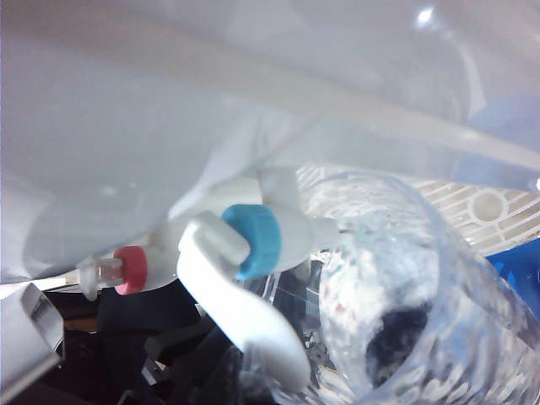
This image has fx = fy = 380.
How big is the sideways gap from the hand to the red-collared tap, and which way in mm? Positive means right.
-68
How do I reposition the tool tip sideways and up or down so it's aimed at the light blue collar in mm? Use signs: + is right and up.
(1, 8)
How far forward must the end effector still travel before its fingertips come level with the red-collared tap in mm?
88
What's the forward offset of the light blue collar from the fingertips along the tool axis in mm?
34
